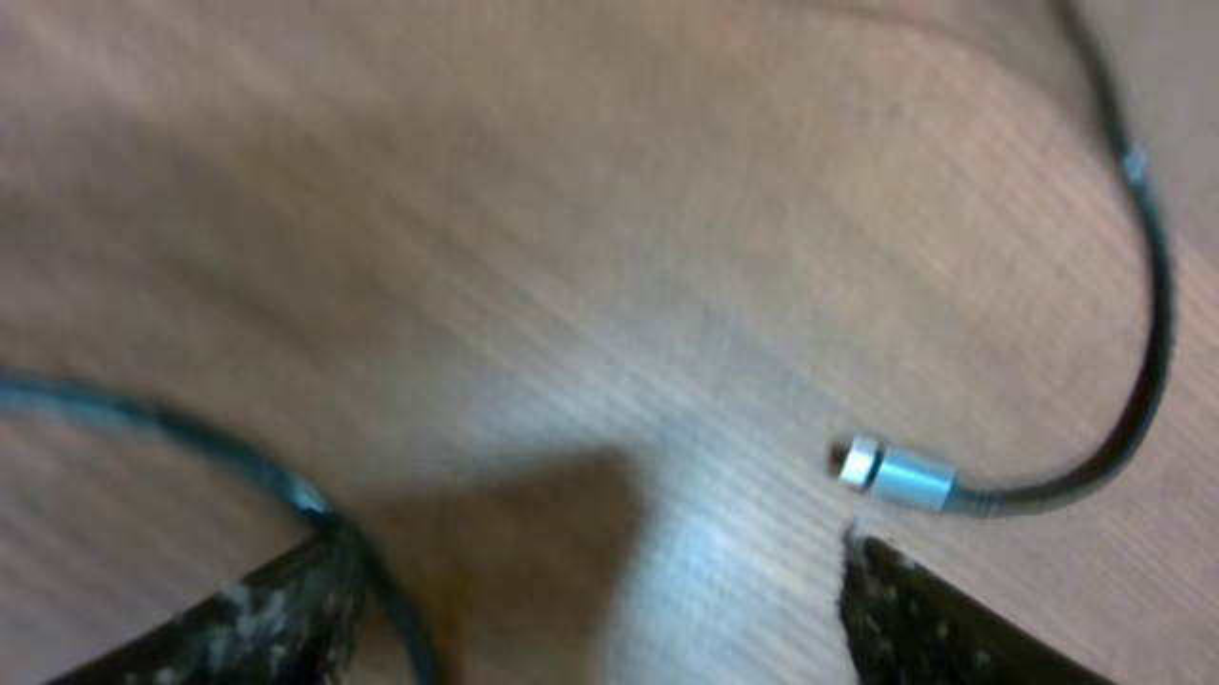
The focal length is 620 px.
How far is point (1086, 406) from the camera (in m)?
0.180
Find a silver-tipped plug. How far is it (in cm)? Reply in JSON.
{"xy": [907, 478], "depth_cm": 15.6}
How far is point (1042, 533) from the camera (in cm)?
16.9
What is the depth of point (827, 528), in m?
0.148
